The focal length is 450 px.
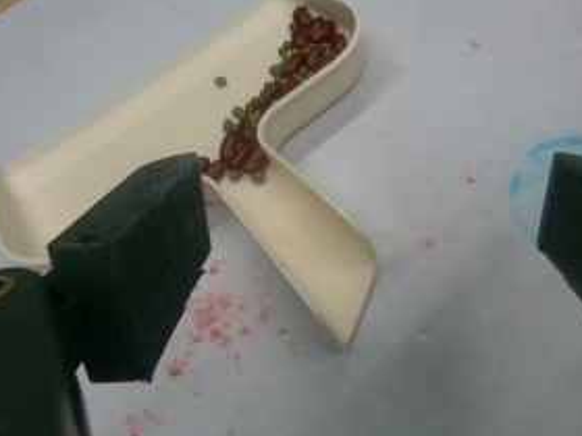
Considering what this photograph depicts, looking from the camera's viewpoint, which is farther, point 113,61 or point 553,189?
point 113,61

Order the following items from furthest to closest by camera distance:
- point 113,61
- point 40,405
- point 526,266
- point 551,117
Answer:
1. point 113,61
2. point 551,117
3. point 526,266
4. point 40,405

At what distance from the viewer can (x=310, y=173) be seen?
7.10 inches

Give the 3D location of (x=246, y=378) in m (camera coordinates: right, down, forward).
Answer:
(-0.013, 0.051, 0.145)

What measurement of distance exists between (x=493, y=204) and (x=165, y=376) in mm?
124

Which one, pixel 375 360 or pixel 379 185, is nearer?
pixel 375 360

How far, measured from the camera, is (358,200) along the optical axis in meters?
0.17

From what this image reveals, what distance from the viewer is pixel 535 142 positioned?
6.01 inches

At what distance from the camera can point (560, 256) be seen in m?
0.09

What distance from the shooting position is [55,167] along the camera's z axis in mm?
236

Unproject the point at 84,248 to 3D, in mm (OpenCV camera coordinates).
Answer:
(-31, 5, 73)

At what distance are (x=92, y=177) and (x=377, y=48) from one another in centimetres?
14.6

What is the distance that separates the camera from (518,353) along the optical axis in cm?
12.1

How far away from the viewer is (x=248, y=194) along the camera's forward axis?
185 mm

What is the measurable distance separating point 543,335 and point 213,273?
0.11 metres

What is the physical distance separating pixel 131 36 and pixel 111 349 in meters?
0.25

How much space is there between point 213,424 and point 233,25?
0.20 meters

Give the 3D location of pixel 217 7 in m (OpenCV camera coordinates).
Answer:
(-0.042, -0.124, 0.271)

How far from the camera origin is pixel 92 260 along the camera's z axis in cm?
7.3

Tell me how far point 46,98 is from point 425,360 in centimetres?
25.3

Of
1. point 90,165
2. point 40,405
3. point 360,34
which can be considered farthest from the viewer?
point 90,165

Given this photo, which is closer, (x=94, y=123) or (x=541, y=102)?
(x=541, y=102)

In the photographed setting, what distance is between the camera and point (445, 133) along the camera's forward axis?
0.17 meters
